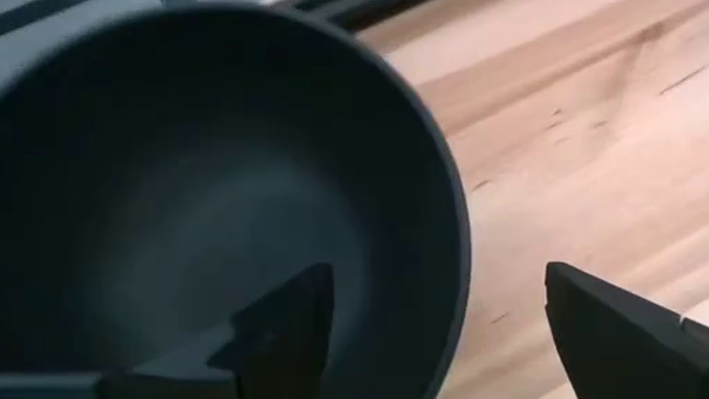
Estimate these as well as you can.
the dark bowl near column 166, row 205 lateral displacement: left 11 centimeters
